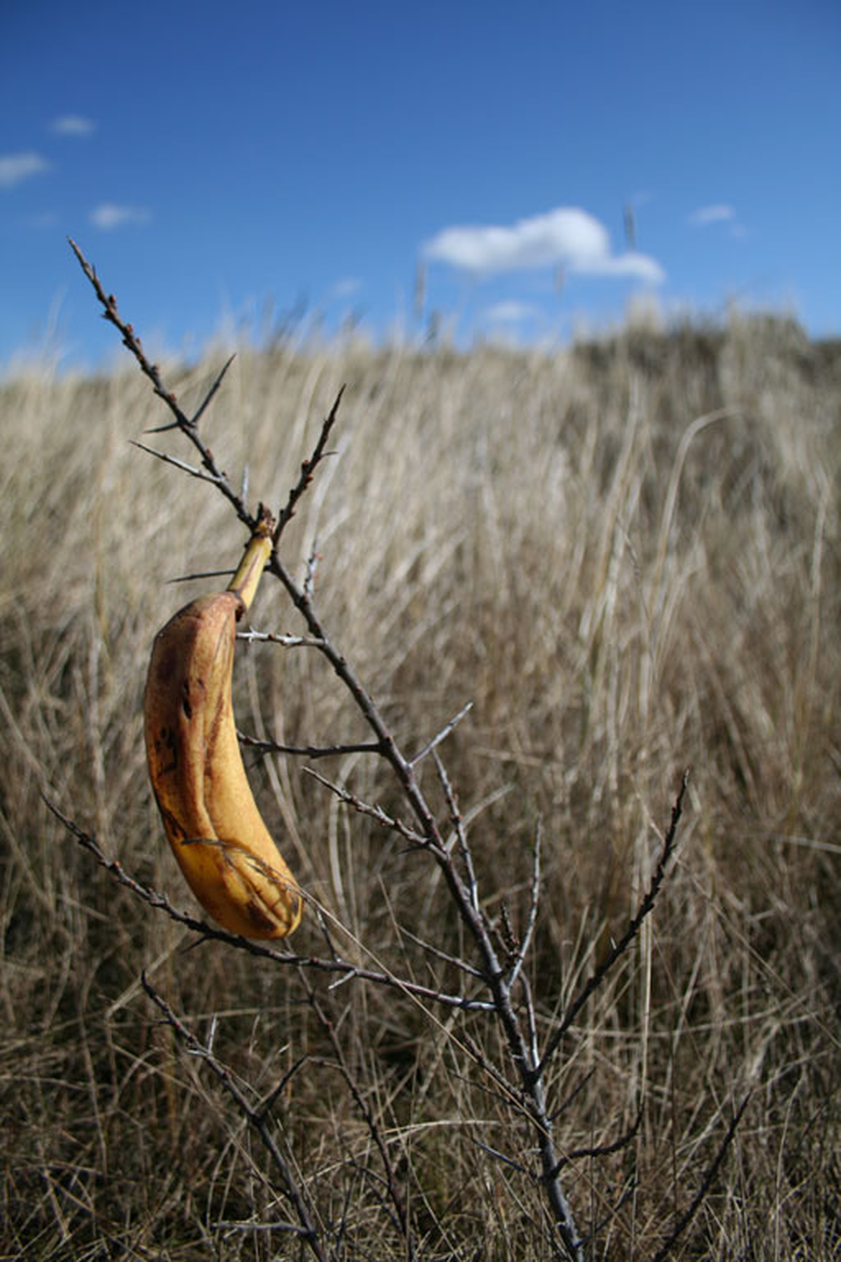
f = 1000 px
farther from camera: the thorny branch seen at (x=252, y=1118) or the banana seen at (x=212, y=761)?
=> The thorny branch is more distant.
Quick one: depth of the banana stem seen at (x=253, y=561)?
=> Estimated at 40.9 centimetres.
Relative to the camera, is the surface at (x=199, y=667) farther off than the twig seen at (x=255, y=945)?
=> no
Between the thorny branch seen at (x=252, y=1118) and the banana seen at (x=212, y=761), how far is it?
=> Roughly 21.8 centimetres in a straight line.
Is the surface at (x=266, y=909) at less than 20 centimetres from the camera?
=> no
